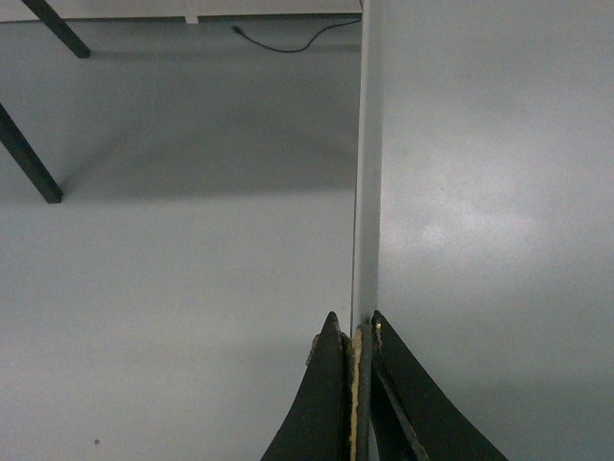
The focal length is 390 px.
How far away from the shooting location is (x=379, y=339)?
8.4 centimetres

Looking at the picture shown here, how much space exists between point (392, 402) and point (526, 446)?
48 millimetres

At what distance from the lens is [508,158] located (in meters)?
0.12

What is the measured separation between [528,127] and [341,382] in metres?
0.10

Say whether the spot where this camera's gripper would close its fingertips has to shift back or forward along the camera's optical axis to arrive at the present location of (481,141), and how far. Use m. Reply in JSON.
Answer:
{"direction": "forward", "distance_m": 0.022}

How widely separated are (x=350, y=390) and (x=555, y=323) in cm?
6.6

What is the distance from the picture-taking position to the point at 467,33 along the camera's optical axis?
5.32 inches

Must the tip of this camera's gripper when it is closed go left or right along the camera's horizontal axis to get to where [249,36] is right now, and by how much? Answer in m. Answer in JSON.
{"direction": "left", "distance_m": 0.232}

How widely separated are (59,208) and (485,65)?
1165mm

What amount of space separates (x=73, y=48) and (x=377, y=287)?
1466 millimetres

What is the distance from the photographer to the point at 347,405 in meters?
0.08

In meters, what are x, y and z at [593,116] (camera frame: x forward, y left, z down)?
(0.126, -0.091, -0.040)

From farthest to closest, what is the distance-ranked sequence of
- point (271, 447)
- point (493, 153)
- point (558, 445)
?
point (493, 153), point (558, 445), point (271, 447)

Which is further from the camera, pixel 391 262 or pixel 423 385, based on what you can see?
pixel 391 262

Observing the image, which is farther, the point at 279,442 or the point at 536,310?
the point at 536,310

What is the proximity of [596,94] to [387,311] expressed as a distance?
0.10m

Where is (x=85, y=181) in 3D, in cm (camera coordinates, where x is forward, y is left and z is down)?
(106.0, 63.1, -15.8)

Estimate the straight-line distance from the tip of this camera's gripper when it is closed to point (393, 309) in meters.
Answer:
0.01

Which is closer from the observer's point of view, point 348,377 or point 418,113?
point 348,377

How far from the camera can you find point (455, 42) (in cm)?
13.3

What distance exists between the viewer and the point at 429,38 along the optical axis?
0.436ft

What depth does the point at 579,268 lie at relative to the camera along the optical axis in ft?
0.37

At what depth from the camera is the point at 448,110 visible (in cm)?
12.6

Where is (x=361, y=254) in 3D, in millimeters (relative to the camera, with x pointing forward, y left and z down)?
(111, -13, 4)

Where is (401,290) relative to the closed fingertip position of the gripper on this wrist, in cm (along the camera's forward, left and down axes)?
(0.4, -1.4, -0.9)

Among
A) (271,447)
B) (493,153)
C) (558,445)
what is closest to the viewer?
(271,447)

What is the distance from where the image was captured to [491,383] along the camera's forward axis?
0.10 m
